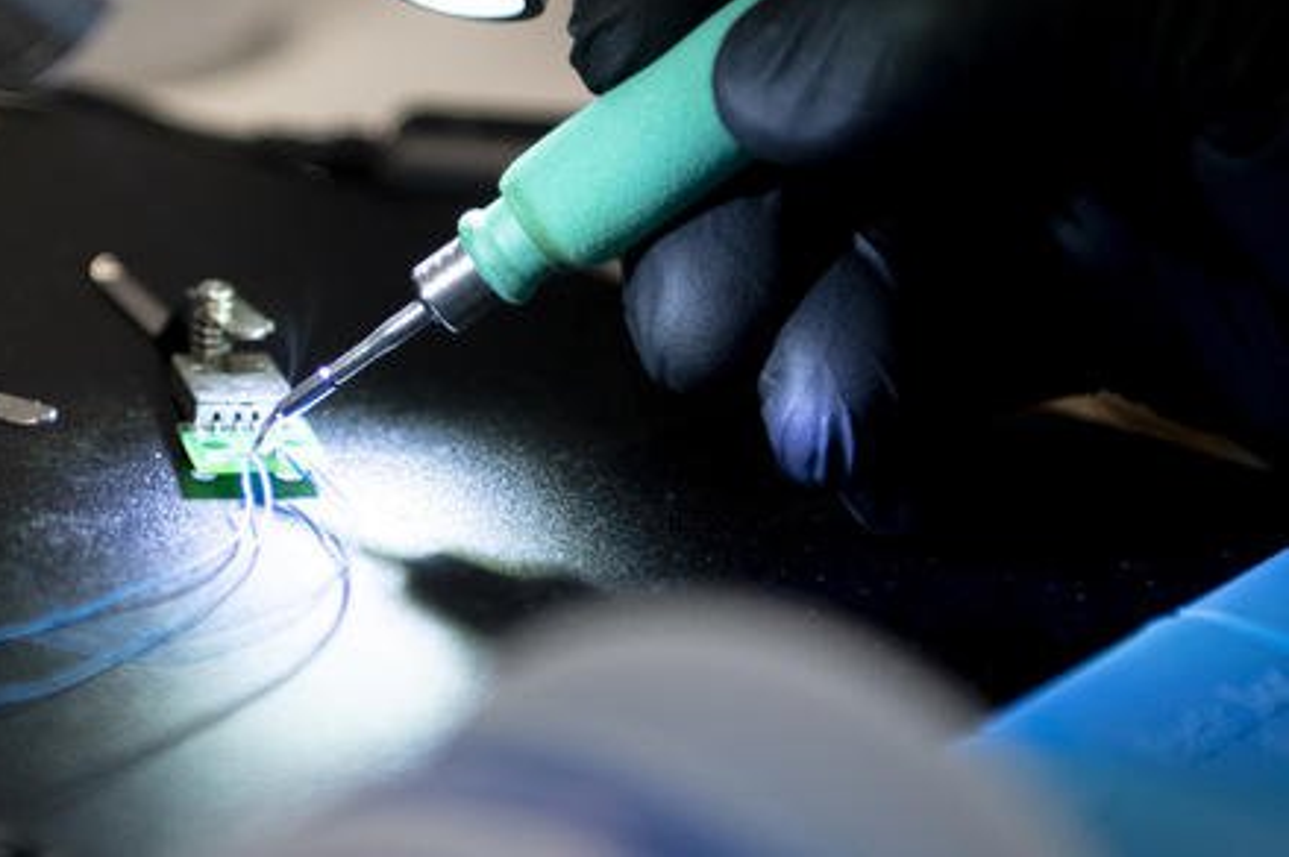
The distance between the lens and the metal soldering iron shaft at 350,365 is 57.2 centimeters.
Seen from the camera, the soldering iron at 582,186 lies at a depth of 53.8 centimeters.
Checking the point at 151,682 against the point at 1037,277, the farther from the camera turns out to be the point at 1037,277.
